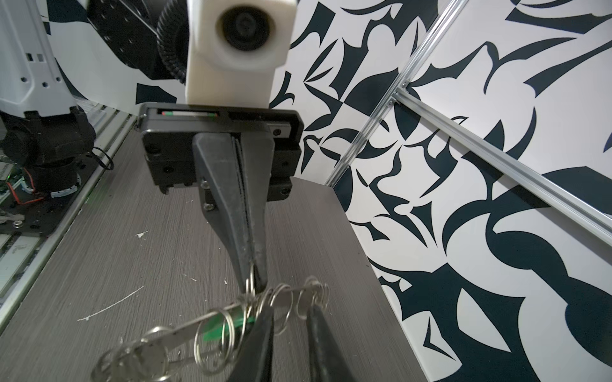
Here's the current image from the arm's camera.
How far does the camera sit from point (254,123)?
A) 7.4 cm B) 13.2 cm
B
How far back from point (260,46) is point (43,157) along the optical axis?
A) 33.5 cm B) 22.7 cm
B
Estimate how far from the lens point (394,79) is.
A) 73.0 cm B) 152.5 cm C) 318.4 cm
A
